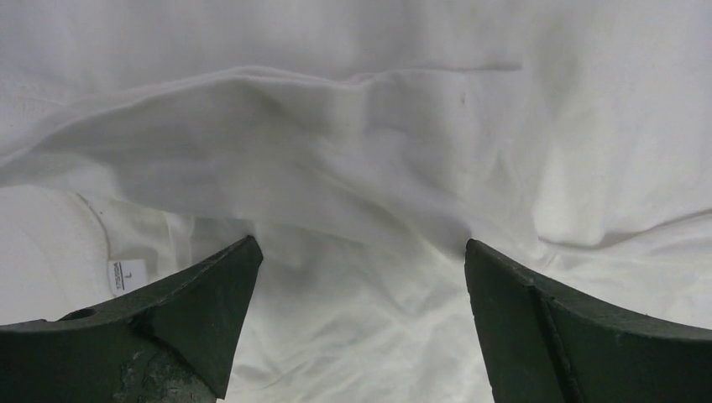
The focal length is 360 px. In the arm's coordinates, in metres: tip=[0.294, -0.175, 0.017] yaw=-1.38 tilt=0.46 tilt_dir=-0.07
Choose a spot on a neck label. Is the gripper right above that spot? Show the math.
Neck label: pixel (128, 274)
Where the gripper would land: (359, 247)
Offset right in the image ≈ -0.096 m
Offset up in the image ≈ -0.011 m
Image right, in the arm's axes = (cos(yaw), sin(yaw)) = (cos(-1.38), sin(-1.38)) = (0.190, -0.982)
Image up, in the arm's axes = (-sin(yaw), cos(yaw)) = (0.982, 0.190)
Move = offset right × image right + offset up × image up = -0.096 × (0.190, -0.982) + (-0.011) × (0.982, 0.190) = (-0.029, 0.092) m
New position = tip + move = (0.294, -0.175) + (-0.029, 0.092) = (0.265, -0.083) m
Distance to move = √((-0.029)² + 0.092²) = 0.096 m
Lined up (within 0.02 m)? 0.096 ≥ 0.02, so no
